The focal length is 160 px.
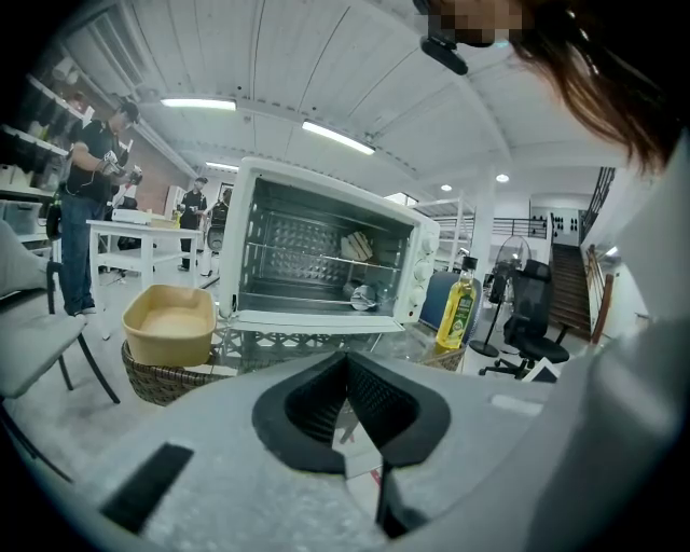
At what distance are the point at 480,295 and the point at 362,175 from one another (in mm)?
4251

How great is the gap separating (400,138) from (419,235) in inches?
118.52

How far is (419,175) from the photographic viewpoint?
3.101 meters

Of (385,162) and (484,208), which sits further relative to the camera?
(385,162)

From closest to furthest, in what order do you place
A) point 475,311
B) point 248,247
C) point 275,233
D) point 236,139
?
point 248,247, point 275,233, point 475,311, point 236,139

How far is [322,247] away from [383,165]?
12.103ft

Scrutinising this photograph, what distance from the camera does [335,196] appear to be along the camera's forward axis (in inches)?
10.18

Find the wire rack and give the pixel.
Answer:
(334, 259)

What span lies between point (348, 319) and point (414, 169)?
393.0 centimetres

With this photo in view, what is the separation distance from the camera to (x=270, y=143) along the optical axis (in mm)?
2878

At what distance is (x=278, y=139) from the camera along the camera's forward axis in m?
2.718

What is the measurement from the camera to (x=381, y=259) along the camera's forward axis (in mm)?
426

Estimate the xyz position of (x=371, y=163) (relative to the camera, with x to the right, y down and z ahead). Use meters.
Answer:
(0.584, -2.428, 3.257)

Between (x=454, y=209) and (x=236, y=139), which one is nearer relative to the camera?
(x=454, y=209)

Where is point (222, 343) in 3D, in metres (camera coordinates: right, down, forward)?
(-0.185, 0.110, 0.199)

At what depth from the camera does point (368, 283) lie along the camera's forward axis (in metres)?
0.467

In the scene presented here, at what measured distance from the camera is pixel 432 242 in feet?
1.081

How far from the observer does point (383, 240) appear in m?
0.430
